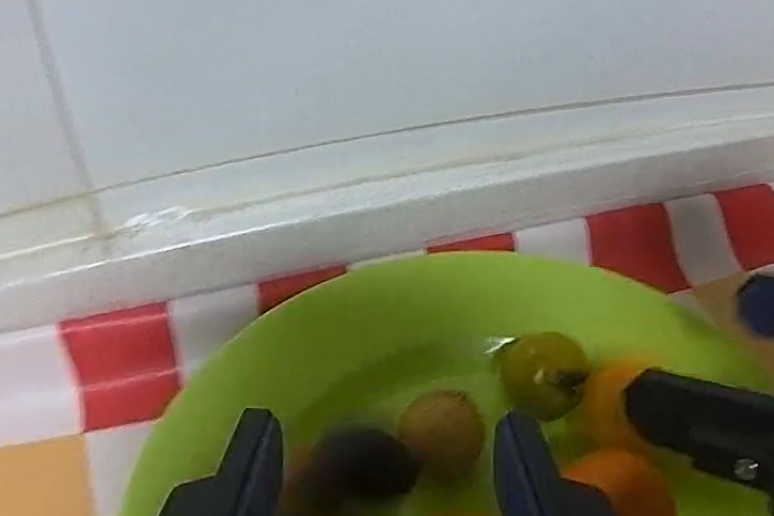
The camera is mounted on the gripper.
Input: Tell me which of the green plate and the green fruit @ [540, 368] is more distant from the lens.
Output: The green plate.
Input: how wide would u say the green fruit @ [540, 368] is
Don't use digits.
Output: Three centimetres.
Input: The green plate @ [374, 314] to the green fruit @ [540, 368], how far? Don't use digits.
Output: Six centimetres.
